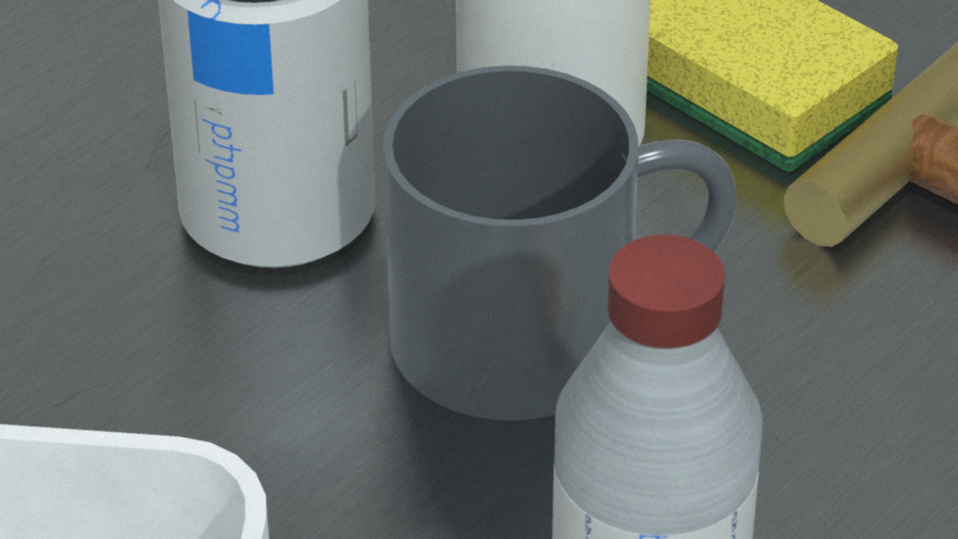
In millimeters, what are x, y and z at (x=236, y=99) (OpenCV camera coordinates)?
(-81, -56, 919)

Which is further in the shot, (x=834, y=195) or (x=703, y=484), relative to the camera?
(x=834, y=195)

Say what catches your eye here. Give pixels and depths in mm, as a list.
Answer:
- bottle [658, 409]: 721 mm

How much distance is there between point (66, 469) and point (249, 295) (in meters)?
0.147

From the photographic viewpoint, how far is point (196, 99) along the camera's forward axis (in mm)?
928

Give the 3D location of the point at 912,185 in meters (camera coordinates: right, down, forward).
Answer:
(0.158, -0.031, 1.009)

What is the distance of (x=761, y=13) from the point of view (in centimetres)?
104.0

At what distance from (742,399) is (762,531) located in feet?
0.504

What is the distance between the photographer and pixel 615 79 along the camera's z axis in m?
0.988

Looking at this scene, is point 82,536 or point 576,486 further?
point 82,536

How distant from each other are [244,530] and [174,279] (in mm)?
190

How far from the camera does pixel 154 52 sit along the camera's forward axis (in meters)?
1.071

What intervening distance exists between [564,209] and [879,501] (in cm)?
15.2

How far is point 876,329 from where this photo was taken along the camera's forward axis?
951mm

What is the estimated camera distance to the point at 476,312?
0.888 m

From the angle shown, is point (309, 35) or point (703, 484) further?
point (309, 35)

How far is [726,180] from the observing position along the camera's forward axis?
918 millimetres

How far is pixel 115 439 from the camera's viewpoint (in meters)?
0.828
